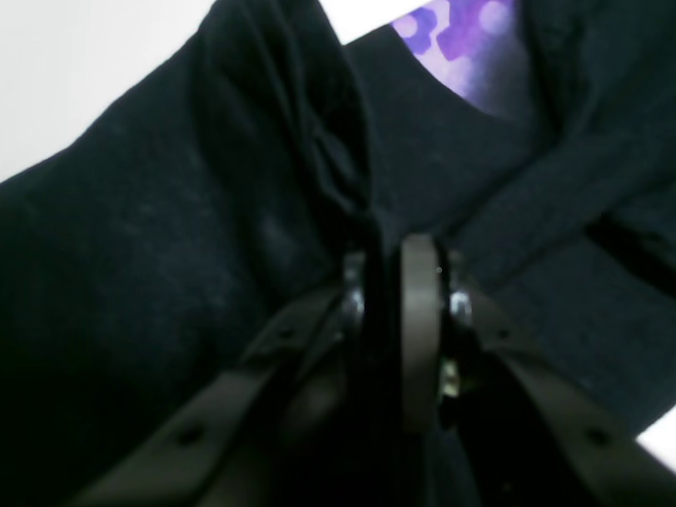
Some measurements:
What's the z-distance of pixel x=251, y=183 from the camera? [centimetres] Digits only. 14.9
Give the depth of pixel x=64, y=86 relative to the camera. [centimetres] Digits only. 19.1
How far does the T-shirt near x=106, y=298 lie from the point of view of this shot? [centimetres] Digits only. 14.9
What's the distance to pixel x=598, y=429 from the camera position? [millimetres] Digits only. 57
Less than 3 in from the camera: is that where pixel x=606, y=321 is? Nope
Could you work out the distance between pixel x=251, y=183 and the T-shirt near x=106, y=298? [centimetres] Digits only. 5.7
